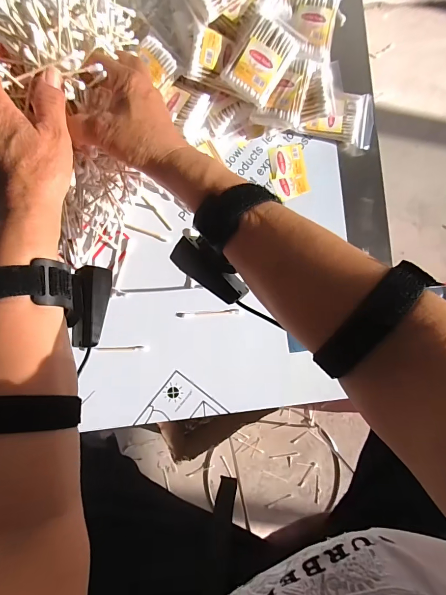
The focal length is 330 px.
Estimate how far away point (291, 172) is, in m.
0.410
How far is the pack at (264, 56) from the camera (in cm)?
36.1
